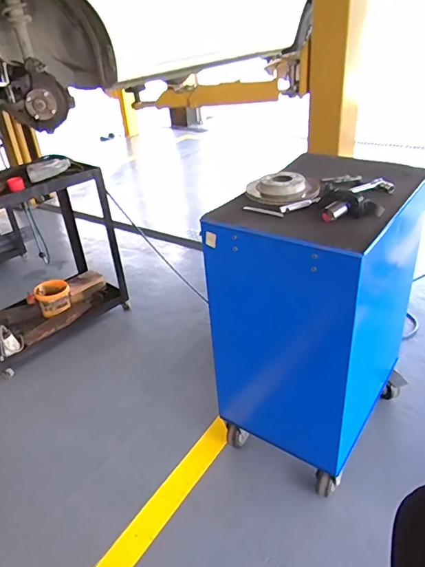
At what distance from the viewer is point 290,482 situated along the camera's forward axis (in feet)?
4.98

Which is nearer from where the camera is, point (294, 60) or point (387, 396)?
point (387, 396)

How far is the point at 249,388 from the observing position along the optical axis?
56.88 inches

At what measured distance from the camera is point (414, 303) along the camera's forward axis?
2.39 meters

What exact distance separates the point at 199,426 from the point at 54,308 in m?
1.13

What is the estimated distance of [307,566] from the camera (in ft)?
4.34

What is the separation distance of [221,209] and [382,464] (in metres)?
1.19

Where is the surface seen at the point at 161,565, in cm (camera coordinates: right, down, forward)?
(-15.9, 87.4, 134.0)

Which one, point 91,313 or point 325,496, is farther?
point 91,313

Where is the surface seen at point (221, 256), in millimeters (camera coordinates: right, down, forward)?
(26, -77, 1218)

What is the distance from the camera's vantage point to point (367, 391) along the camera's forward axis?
169.1 centimetres

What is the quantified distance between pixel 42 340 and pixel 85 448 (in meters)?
0.67

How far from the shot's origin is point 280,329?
1279mm

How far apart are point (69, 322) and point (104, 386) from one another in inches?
20.73

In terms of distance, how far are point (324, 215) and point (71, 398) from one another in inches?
59.41

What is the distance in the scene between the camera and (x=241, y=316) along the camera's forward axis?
4.319 ft

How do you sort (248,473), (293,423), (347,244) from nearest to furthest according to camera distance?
(347,244)
(293,423)
(248,473)

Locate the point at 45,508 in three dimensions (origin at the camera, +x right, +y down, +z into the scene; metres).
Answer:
(-0.661, 0.890, 1.705)

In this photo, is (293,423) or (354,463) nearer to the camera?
(293,423)

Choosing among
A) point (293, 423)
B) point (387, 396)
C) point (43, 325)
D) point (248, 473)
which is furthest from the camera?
point (43, 325)

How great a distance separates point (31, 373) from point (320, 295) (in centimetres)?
160.7

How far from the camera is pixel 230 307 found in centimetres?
132.0

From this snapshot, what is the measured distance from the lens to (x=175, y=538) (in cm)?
141.0
